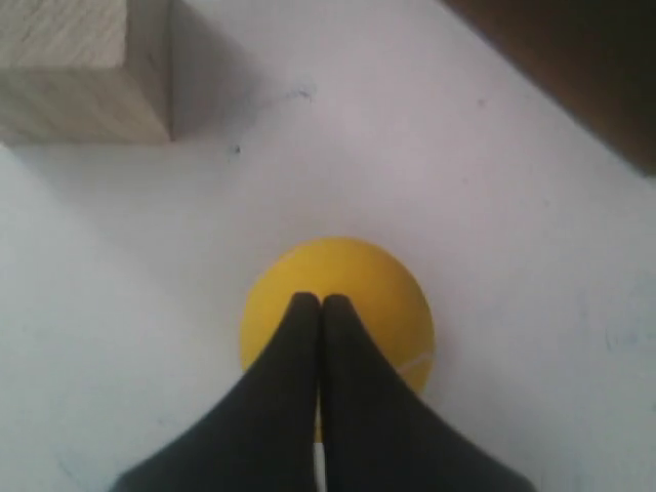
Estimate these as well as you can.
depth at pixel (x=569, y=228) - 0.20 m
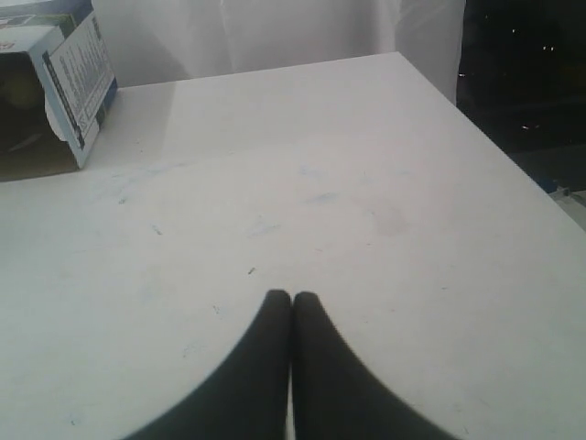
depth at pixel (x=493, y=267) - 0.33 m
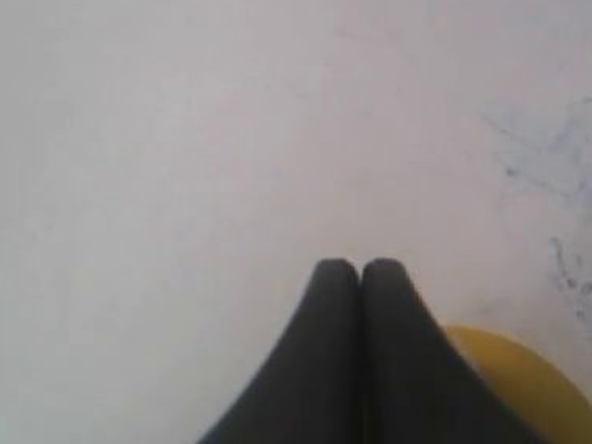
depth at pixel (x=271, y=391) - 0.09 m
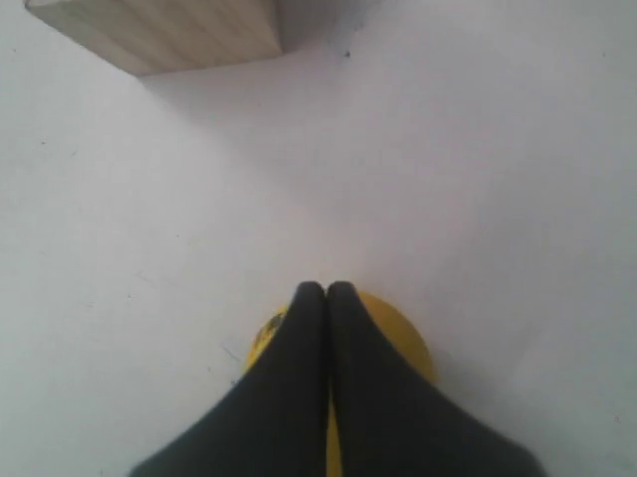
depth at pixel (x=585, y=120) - 0.18 m
